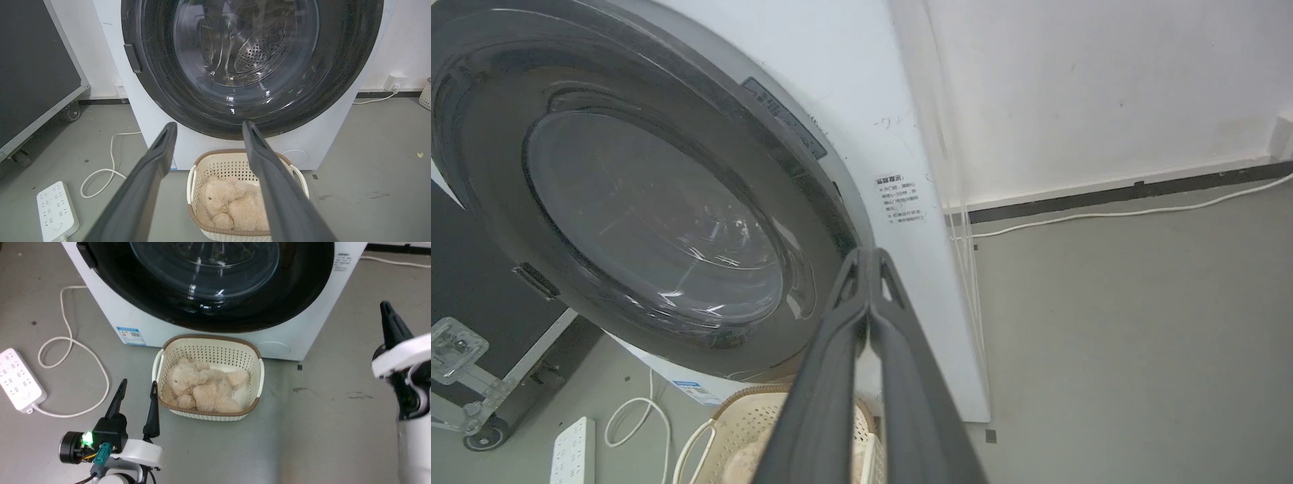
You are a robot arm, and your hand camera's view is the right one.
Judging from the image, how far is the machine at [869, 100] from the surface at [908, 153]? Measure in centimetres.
approximately 4.7 cm
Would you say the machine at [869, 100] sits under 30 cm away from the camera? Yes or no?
yes
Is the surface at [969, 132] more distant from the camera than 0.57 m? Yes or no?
yes
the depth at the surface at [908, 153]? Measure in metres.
approximately 0.242 m
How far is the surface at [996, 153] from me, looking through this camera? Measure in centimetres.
approximately 78.2 cm
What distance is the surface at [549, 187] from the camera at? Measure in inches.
approximately 14.3 in
